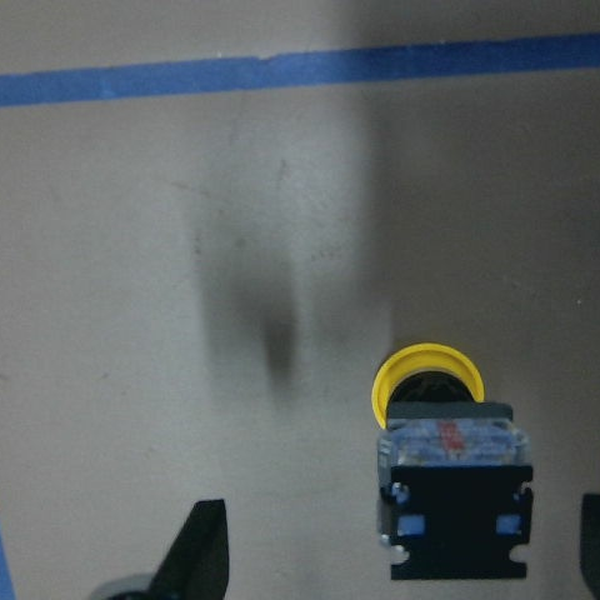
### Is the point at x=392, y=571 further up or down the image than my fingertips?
down

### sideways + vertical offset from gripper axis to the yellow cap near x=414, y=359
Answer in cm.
right: 0.8, up: 3.3

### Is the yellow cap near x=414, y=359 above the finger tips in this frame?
yes

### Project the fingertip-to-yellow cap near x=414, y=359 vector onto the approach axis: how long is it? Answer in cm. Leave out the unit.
4.5

